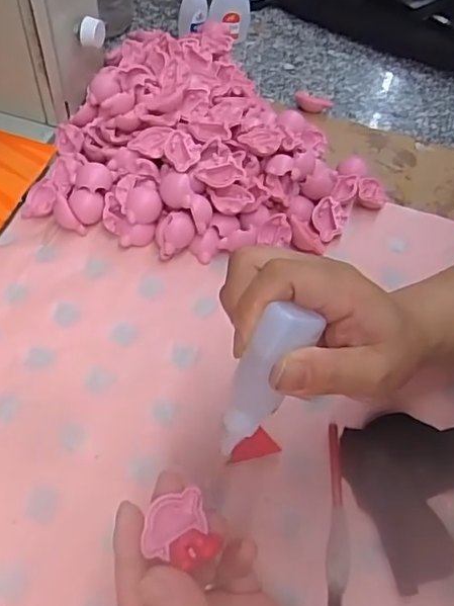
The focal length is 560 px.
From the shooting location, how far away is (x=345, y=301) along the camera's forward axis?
0.253m

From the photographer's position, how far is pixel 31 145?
0.465m

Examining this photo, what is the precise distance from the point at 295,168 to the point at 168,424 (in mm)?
219

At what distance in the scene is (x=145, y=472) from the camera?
35.1cm

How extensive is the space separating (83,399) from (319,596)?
179 millimetres

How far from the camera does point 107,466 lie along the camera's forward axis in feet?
1.150

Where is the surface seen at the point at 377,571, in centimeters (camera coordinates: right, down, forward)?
(8.4, 14.8, 33.1)

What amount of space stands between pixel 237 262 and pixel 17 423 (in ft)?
0.622

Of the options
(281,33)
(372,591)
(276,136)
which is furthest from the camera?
(281,33)

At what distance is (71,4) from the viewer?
17.59 inches

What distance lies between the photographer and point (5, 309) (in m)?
0.396

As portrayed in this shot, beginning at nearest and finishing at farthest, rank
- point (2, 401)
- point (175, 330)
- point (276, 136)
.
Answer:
point (2, 401), point (175, 330), point (276, 136)

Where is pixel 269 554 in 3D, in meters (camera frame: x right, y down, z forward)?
(0.024, 0.141, 0.333)

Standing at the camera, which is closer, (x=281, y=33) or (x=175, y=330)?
(x=175, y=330)

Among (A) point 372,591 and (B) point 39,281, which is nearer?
(A) point 372,591

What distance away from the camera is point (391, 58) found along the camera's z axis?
0.611 m

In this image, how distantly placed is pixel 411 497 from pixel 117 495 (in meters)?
0.175

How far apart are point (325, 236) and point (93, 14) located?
0.923 feet

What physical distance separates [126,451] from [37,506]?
5.8 centimetres

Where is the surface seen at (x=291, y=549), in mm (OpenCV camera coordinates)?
(36, 138, 334)

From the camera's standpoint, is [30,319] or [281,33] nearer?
[30,319]

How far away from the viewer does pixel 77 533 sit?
33.1cm

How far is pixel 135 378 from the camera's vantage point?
385 mm
